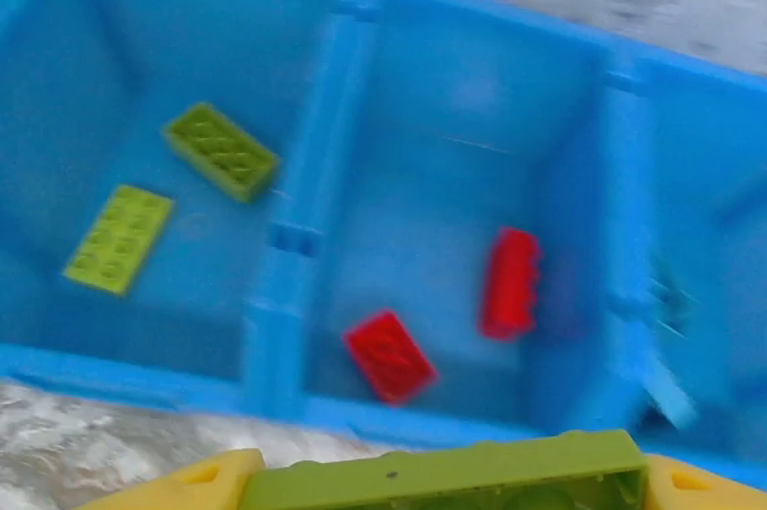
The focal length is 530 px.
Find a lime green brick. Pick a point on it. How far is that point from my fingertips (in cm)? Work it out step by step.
Where the fingertips would meet: pixel (443, 488), depth ≈ 9.3 cm
Lime green brick: pixel (224, 155), depth ≈ 32.4 cm
Forward = object depth - fingertip depth = 32.4 - 9.3 = 23.1 cm
Right of the fingertips ≈ -13.2 cm
Down from the fingertips ≈ -11.9 cm
Distance = sqrt(forward^2 + right^2 + down^2) = sqrt(23.1^2 + (-13.2)^2 + (-11.9)^2) = 29.1 cm
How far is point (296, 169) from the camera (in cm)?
23.0
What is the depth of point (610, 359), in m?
0.230
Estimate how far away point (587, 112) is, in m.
0.311
